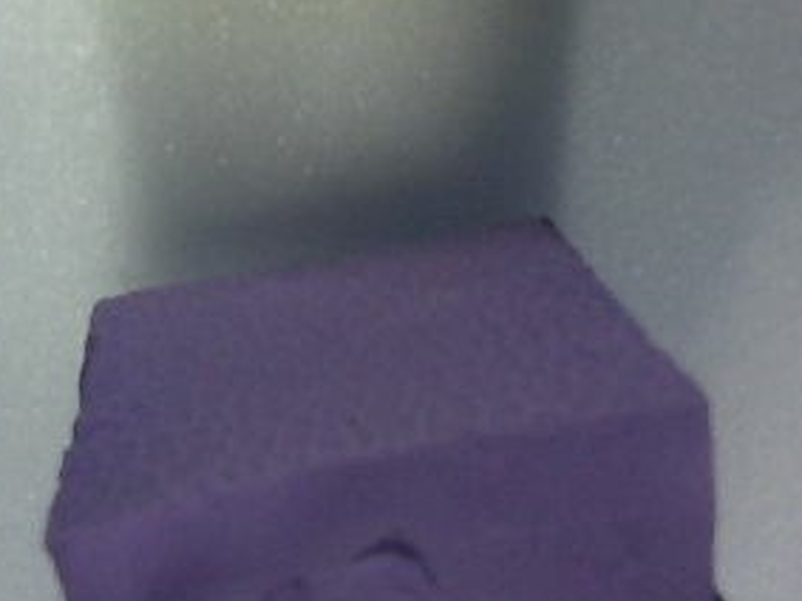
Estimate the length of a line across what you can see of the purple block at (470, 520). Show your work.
Real size ~ 5.4 cm
Edges: (52, 520), (709, 520)
Size in pixels = 709 - 52 = 657 px
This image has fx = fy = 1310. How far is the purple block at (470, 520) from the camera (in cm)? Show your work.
Distance = focal length * real size / size in pixels = 1310 * 5.4 / 657 = 10.8 cm
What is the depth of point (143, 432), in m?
0.117
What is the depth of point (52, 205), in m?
0.200
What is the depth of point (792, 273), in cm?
20.2
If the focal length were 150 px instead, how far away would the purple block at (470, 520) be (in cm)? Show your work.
Distance = focal length * real size / size in pixels = 150 * 5.4 / 657 = 1.2 cm
